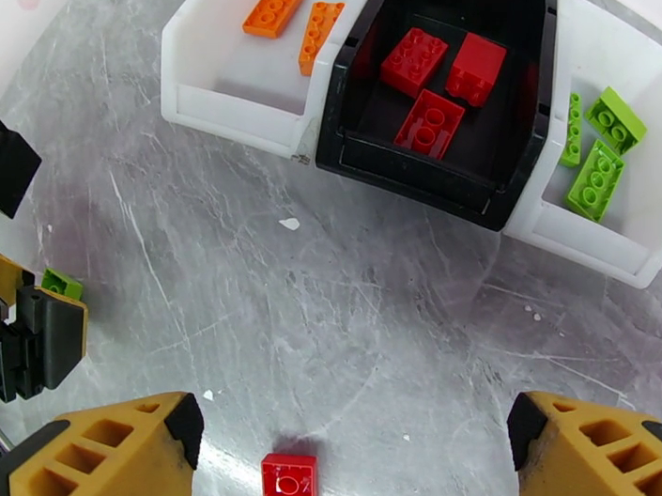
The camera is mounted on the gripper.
Q1. In standard pixel coordinates, does the green lego at (x=593, y=188) have a larger x-coordinate than the red lego at (x=410, y=65)?
A1. Yes.

Q2. Which side edge of the frame is the green lego at (x=593, y=188) farthest from: right or left?
A2. Left.

